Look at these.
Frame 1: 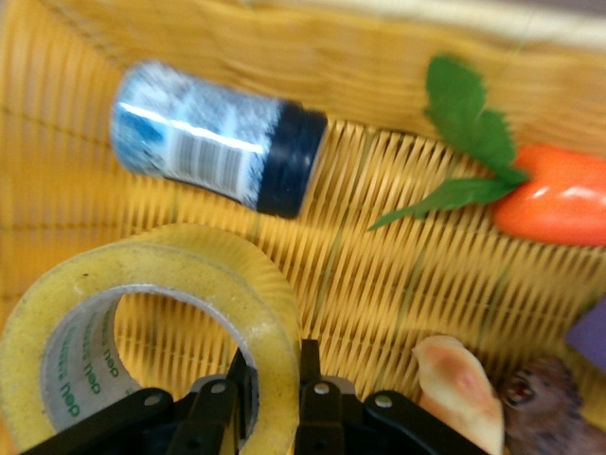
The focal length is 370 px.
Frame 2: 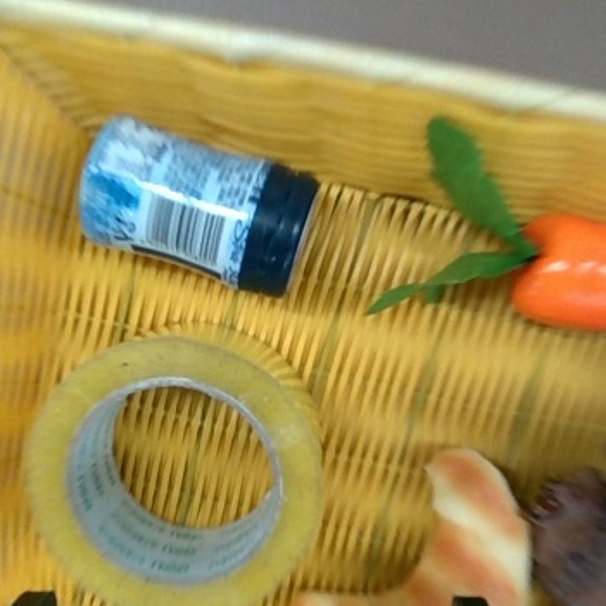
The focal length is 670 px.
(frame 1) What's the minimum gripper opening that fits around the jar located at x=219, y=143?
1.6 inches
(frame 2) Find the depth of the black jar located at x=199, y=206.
9.1 inches
